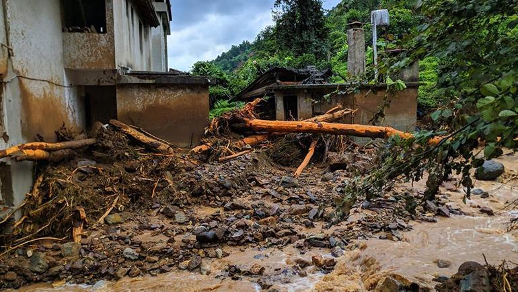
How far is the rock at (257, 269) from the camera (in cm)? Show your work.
Edges: (249, 269), (264, 269)
Real size ≈ 20.8 cm
Apparent size = 264 − 249 = 15 px
Focal length ≈ 360 px
Distance = focal length × real size / apparent size = 360 × 20.8 / 15 = 499.2 cm
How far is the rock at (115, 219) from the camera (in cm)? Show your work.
Edges: (105, 221), (123, 218)
Real size ≈ 32.0 cm
Apparent size = √((123 − 105)² + (221 − 218)²) = 18 px
Distance = focal length × real size / apparent size = 360 × 32.0 / 18 = 640.0 cm
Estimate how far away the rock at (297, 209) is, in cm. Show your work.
Edges: (288, 211), (307, 208)
Real size ≈ 38.3 cm
Apparent size = √((307 − 288)² + (211 − 208)²) = 19 px
Distance = focal length × real size / apparent size = 360 × 38.3 / 19 = 725.7 cm
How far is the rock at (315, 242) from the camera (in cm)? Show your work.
Edges: (306, 241), (328, 244)
Real size ≈ 33.8 cm
Apparent size = √((328 − 306)² + (244 − 241)²) = 22 px
Distance = focal length × real size / apparent size = 360 × 33.8 / 22 = 553.1 cm
